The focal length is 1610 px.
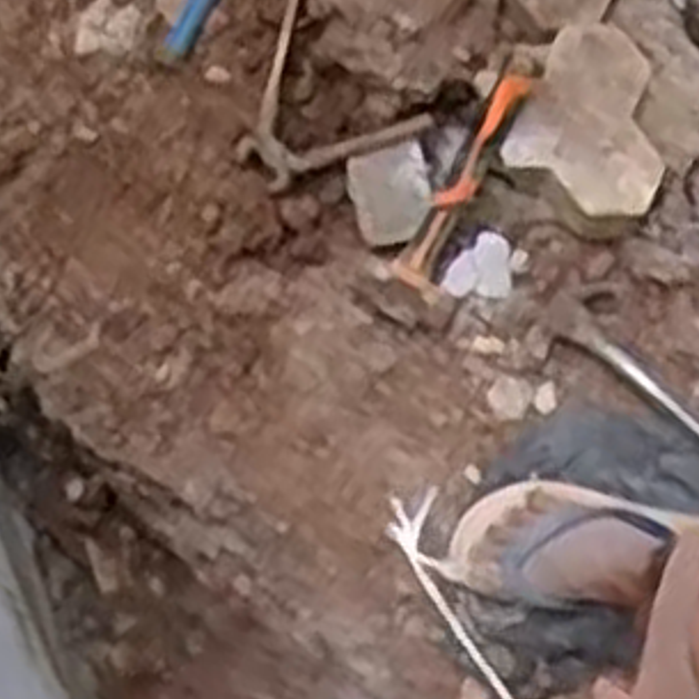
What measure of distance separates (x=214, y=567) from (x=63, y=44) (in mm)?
527

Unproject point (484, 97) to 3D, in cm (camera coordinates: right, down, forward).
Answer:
(12.4, -23.1, 146.5)

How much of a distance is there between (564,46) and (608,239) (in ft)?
0.599

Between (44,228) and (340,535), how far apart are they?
1.401 ft

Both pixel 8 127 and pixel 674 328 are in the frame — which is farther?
pixel 8 127

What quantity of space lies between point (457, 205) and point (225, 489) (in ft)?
1.139

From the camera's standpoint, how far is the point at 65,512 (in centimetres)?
169.9

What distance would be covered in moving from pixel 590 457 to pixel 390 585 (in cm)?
22.2

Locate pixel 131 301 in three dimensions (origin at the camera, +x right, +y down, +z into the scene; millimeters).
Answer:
(-210, -47, 1586)

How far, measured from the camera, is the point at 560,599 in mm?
1373

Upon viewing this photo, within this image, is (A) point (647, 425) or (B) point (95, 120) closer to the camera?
(A) point (647, 425)

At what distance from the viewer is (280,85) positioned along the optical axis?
1.571 metres

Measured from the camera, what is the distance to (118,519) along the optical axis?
1.681 metres

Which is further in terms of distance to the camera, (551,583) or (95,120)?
(95,120)

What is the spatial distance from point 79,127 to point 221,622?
506mm

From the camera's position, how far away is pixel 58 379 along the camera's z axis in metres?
1.611

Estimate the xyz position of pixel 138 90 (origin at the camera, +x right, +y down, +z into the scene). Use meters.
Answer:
(-0.202, -0.250, 1.569)

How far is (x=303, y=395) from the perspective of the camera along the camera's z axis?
4.962 feet

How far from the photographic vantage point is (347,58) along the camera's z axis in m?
1.465

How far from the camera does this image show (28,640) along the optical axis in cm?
157.2

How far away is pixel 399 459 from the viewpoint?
150.7 centimetres
